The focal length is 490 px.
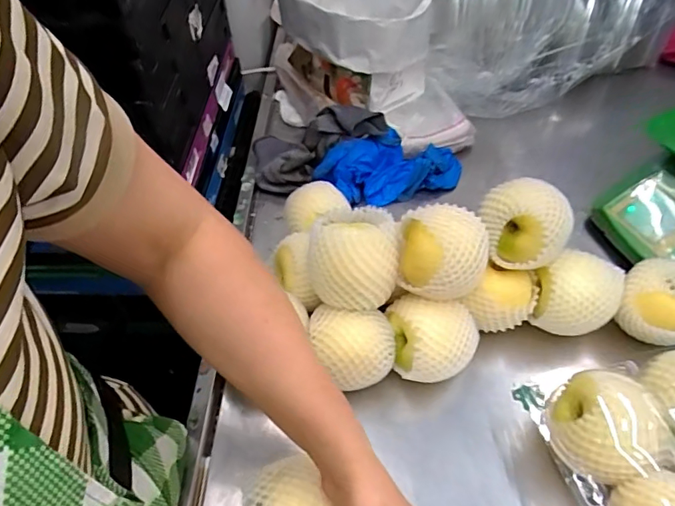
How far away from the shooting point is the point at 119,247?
1.011 feet

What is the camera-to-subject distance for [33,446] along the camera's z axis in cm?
17.4

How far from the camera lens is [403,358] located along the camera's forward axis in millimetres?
491

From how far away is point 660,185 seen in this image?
0.59 m

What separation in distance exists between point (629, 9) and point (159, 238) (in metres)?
0.80

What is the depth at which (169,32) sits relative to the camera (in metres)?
0.59

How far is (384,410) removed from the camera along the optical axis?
0.51m

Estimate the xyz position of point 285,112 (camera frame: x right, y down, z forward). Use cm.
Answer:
(-9.2, -24.7, 86.2)

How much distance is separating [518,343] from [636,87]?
58.2 centimetres

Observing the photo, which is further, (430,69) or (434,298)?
(430,69)

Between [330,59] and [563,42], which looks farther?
[563,42]

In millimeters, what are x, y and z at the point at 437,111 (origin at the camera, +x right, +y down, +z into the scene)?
(151, -214, 749)

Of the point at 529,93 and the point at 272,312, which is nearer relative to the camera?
the point at 272,312

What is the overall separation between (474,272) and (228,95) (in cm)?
54.1

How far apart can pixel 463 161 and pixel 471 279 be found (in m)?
0.35

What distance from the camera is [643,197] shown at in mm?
600

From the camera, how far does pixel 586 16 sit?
2.421ft

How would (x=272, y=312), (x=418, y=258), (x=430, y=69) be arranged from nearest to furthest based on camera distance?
(x=272, y=312) → (x=418, y=258) → (x=430, y=69)

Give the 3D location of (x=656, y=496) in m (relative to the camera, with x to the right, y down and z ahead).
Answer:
(0.240, 0.184, 0.380)

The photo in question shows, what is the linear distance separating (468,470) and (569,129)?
679 mm

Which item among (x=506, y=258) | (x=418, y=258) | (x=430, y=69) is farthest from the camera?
(x=430, y=69)

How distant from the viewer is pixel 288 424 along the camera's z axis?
1.143 ft

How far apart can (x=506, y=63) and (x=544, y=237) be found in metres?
0.40
